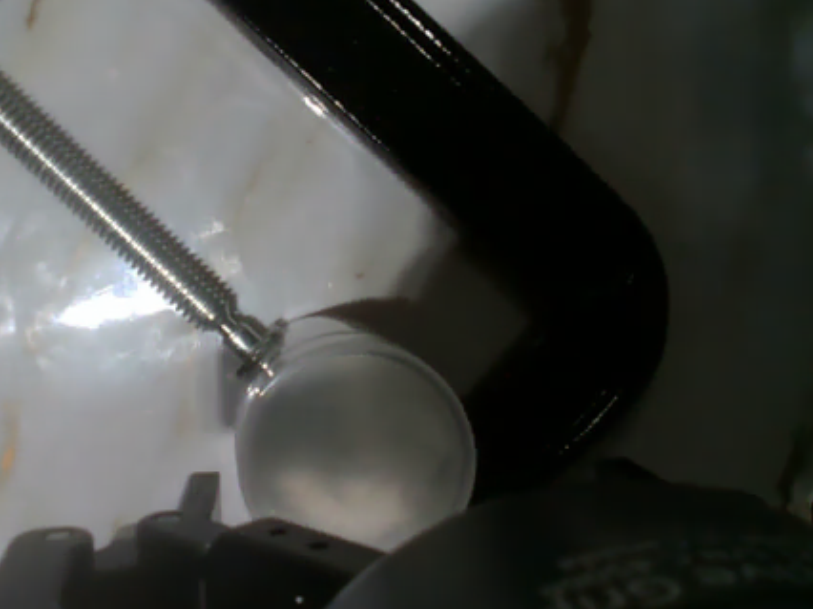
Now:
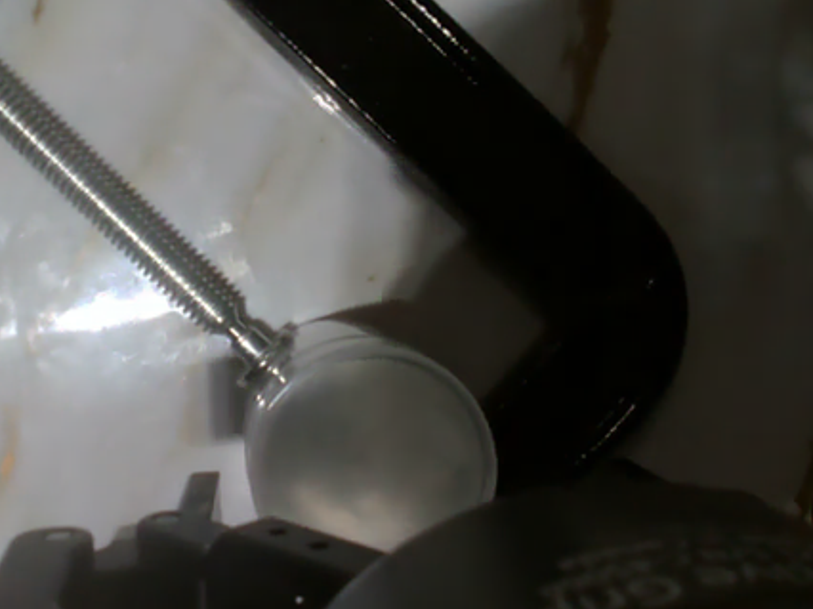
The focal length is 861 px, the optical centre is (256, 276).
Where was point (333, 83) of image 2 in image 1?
[318, 85]
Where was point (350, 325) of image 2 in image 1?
[339, 321]
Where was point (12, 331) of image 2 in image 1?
[11, 328]
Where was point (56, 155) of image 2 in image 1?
[50, 159]
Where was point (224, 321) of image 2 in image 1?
[215, 318]
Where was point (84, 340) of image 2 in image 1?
[82, 337]
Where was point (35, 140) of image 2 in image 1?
[29, 144]
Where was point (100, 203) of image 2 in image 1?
[94, 205]
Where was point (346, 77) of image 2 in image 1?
[332, 79]
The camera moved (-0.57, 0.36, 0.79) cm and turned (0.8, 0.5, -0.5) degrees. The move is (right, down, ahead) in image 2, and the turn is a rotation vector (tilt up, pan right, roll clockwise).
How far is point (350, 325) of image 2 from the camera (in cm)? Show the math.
Same point in image 1: (339, 321)
Lens distortion: small
Without the rotation = (339, 321) rotated by (-0.8, -0.5, 0.5) degrees = (331, 334)
Disparity in x = 331 − 350 = -19 px
Pixels from centre = 331 − 256 = 75 px
Depth = (focal length × move right − pixels from centre × move ahead) ÷ disparity = (861 × (-0.57) − 75 × 0.79) ÷ (-19) = (-490.77 − 59.25) ÷ (-19) = -550.02 ÷ (-19) = 28.9 cm
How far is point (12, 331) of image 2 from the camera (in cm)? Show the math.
Same point in image 1: (11, 328)
Lens distortion: small
Without the rotation = (11, 328) rotated by (-0.8, -0.5, 0.5) degrees = (2, 338)
Disparity in x = 2 − 12 = -10 px
Pixels from centre = 2 − 256 = -254 px
Depth = (focal length × move right − pixels from centre × move ahead) ÷ disparity = (861 × (-0.57) − (-254) × 0.79) ÷ (-10) = (-490.77 − (-200.66)) ÷ (-10) = -290.11 ÷ (-10) = 29.0 cm
